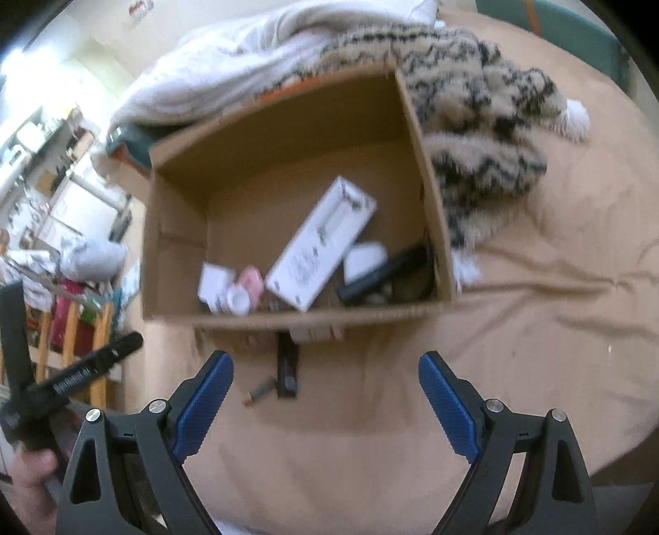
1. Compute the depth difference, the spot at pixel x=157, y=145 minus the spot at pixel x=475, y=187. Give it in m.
0.036
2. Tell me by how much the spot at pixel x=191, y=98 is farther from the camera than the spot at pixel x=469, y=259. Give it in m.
0.184
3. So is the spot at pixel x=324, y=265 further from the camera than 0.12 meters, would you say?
Yes.
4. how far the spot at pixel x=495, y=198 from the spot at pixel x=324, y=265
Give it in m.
0.184
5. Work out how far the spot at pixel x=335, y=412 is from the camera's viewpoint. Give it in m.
0.205
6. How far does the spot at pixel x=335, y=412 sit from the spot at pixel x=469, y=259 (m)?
0.182
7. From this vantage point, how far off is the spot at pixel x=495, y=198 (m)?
0.200
